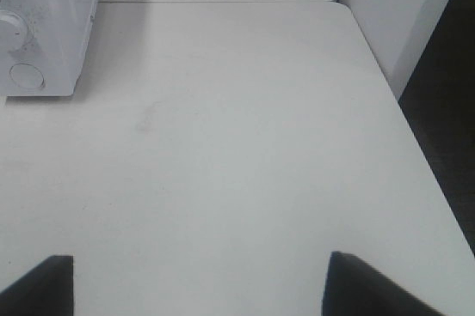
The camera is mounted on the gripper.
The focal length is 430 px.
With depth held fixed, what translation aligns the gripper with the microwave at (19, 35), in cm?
17.2 left / 4.7 up

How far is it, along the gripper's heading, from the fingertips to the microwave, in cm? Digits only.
35.3

